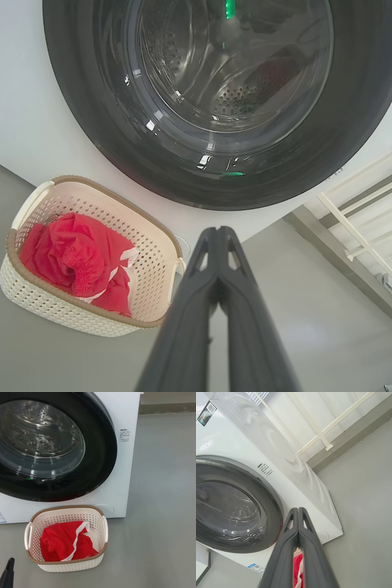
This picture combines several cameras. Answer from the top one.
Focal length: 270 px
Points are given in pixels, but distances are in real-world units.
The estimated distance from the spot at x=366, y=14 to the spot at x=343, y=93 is 0.099 m.
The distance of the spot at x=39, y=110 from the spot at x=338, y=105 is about 0.485 m.
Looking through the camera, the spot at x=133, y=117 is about 0.437 m away.
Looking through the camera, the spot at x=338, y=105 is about 0.369 m away.
